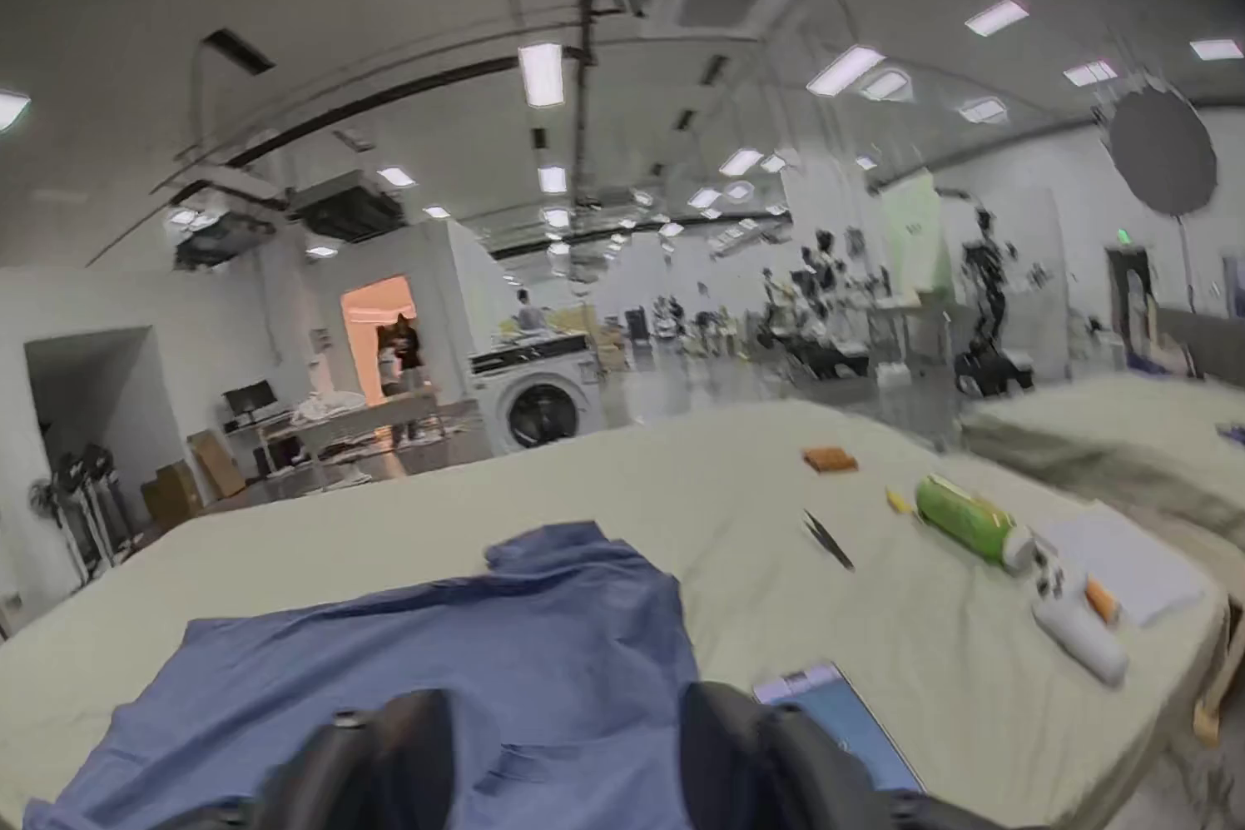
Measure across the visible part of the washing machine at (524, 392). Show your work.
Real size ≈ 59.4 cm
Endpoints: (479, 405), (597, 374)
Size in pixels = √((597 - 479)² + (405 - 374)²) = 122 px
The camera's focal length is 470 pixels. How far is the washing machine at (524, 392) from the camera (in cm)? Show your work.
Depth = focal length × real size / size in pixels = 470 × 59.4 / 122 = 228.8 cm
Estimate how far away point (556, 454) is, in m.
1.125
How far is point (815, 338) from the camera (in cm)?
447.0
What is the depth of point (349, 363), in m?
6.812
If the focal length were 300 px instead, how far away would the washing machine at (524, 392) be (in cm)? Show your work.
Depth = focal length × real size / size in pixels = 300 × 59.4 / 122 = 146.1 cm
